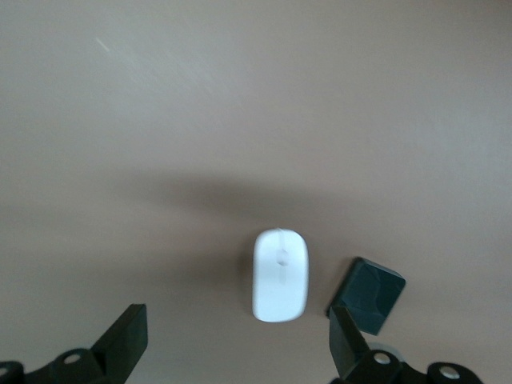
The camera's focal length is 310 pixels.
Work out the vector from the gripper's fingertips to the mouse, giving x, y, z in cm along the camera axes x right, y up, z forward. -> (3.4, -2.8, 18.4)
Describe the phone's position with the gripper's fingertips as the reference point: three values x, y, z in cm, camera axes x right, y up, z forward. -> (14.2, -6.0, 21.5)
